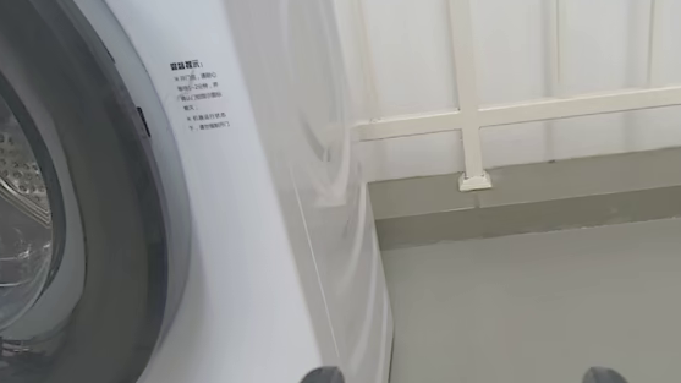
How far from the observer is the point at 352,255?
68.9 cm

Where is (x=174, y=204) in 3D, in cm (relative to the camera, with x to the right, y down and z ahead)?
(-11.4, 1.1, 44.9)

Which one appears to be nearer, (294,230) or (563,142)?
(294,230)

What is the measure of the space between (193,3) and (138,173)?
113mm

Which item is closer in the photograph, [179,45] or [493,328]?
[179,45]

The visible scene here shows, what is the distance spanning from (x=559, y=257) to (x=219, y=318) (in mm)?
775

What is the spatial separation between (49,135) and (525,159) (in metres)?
1.149

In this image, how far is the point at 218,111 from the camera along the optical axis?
44.7 centimetres

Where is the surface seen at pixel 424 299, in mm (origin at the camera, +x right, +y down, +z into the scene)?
(147, 190, 1054)

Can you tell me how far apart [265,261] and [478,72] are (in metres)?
0.932

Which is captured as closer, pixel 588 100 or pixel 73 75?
pixel 73 75

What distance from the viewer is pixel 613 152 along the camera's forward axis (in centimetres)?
136.8

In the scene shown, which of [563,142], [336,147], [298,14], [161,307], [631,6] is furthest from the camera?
[563,142]

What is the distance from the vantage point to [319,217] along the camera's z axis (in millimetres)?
577

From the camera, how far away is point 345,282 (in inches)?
25.41

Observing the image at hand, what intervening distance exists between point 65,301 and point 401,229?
0.834 meters

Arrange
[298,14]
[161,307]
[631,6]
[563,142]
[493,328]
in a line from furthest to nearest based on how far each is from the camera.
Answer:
[563,142] > [631,6] > [493,328] > [298,14] > [161,307]

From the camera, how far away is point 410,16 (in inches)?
50.01

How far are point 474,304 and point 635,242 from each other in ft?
1.173

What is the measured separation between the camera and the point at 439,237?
125.2 centimetres

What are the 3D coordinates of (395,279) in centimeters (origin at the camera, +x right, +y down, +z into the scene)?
(10.3, 16.8, 114.7)

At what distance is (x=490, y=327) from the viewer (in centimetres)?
93.0

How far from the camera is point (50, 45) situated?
39.7 centimetres
